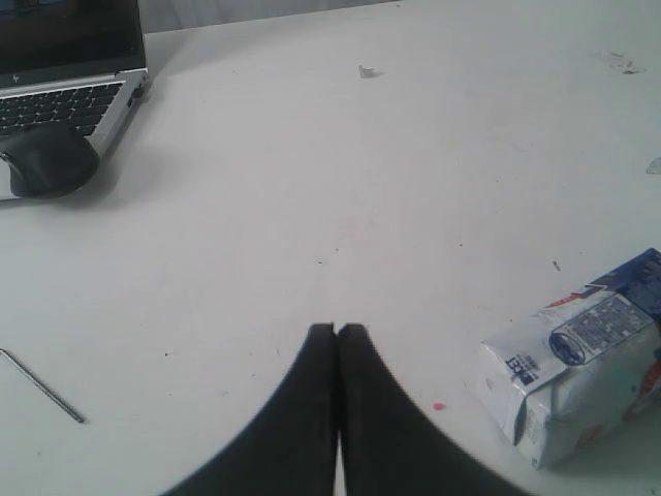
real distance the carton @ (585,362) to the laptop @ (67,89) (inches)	22
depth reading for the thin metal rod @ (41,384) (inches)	11
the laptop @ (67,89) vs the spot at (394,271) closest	spot at (394,271)
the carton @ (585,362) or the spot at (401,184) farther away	spot at (401,184)
